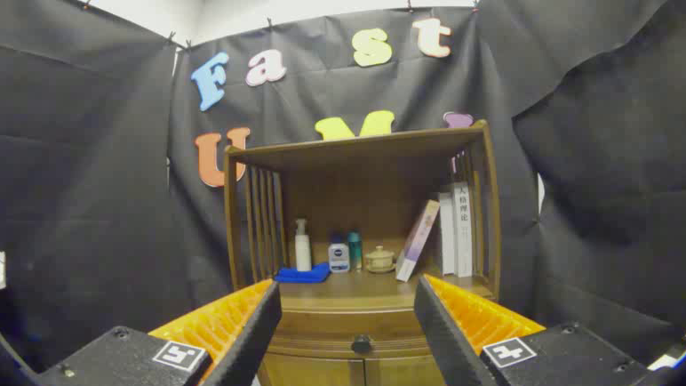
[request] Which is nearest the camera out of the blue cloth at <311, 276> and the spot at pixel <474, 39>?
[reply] the blue cloth at <311, 276>
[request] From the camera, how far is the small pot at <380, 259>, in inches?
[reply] about 39 inches
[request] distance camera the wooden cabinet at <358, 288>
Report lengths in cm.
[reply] about 83 centimetres
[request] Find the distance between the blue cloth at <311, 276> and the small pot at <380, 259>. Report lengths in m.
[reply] about 0.25 metres
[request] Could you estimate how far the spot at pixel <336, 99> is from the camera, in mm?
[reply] about 1317 millimetres
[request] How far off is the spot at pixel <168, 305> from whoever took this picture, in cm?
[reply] about 119 centimetres
